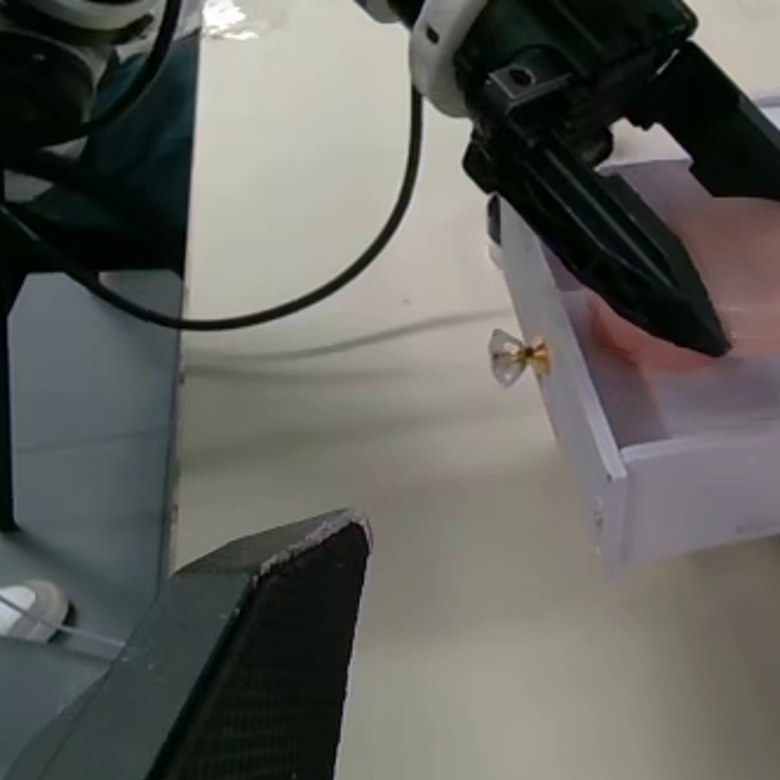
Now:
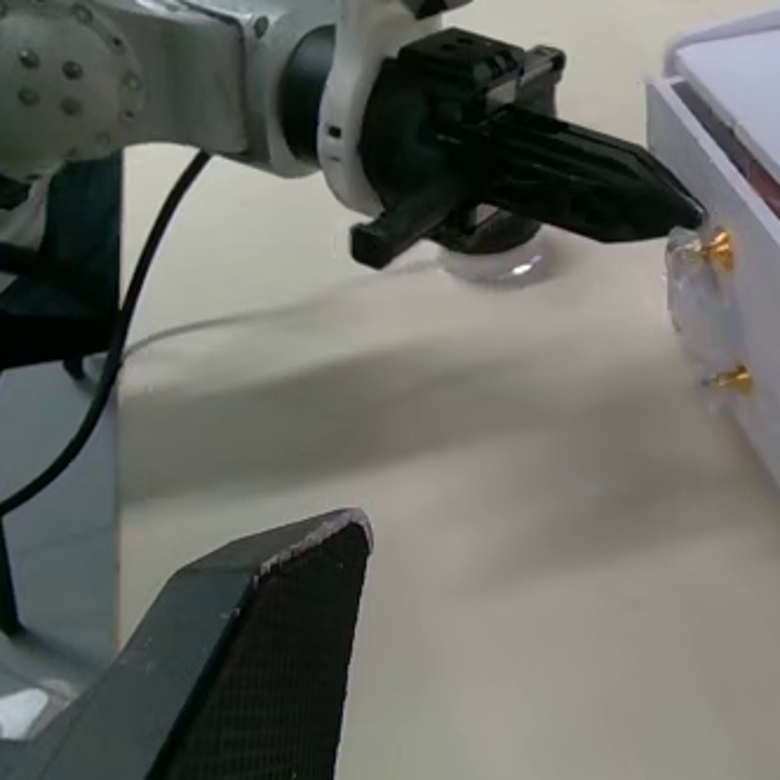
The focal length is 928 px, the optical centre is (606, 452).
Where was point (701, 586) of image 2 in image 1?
[697, 595]
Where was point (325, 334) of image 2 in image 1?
[377, 312]
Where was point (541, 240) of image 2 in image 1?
hidden
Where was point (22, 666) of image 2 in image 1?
[12, 562]
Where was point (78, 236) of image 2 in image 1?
[119, 147]
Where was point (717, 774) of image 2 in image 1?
[693, 762]
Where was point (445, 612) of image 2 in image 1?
[468, 588]
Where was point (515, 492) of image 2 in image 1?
[540, 487]
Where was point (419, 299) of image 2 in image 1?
[467, 290]
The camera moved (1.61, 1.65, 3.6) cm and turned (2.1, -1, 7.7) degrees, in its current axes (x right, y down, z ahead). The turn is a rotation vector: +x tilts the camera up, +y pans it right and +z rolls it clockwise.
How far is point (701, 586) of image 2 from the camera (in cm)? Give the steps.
Match in image 1: (697, 595)
Lens distortion: small
With the camera's turn undone = (697, 595) rotated by (-2.1, 1, -7.7) degrees = (735, 616)
Parallax in x = 735 - 701 = 34 px
Pixels from centre = 735 - 606 = 129 px
Depth = (focal length * move right - pixels from centre * move ahead) / parallax = (928 * 1.61 - 129 * 3.6) / 34 = (1494.08 - 464.4) / 34 = 1029.68 / 34 = 30.3 cm
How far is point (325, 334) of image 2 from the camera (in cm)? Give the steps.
Match in image 1: (377, 312)
Lens distortion: small
With the camera's turn undone = (377, 312) rotated by (-2.1, 1, -7.7) degrees = (381, 378)
Parallax in x = 381 - 325 = 56 px
Pixels from centre = 381 - 606 = -225 px
Depth = (focal length * move right - pixels from centre * move ahead) / parallax = (928 * 1.61 - (-225) * 3.6) / 56 = (1494.08 - (-810)) / 56 = 2304.08 / 56 = 41.1 cm
